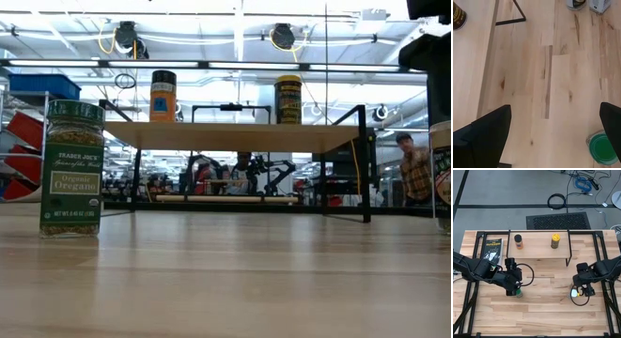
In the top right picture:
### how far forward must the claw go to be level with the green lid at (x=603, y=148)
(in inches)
3.2 in.

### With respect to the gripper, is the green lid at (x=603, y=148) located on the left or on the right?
Right!

